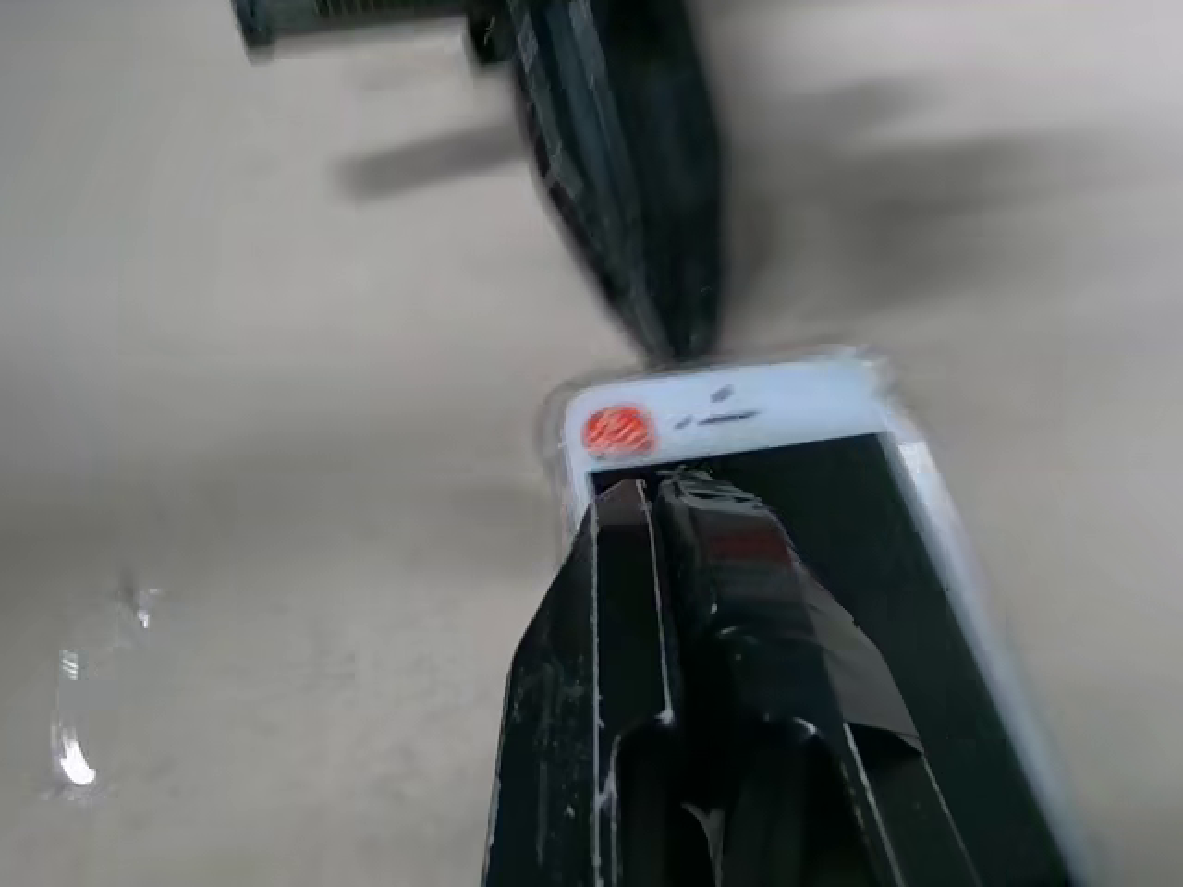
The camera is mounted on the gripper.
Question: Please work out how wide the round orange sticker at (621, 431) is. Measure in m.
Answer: about 0.011 m

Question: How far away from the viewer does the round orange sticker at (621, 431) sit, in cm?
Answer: about 11.5 cm

